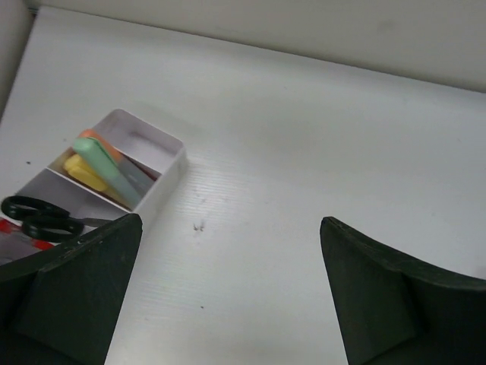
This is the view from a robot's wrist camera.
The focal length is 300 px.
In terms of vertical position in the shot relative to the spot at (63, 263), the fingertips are further up.
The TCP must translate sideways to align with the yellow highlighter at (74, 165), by 15.9 cm left.
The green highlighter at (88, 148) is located 18.1 cm from the end effector's fingertips.
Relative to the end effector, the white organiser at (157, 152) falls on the left.
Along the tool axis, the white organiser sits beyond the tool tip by 20.8 cm.
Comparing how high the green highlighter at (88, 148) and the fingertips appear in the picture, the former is higher.
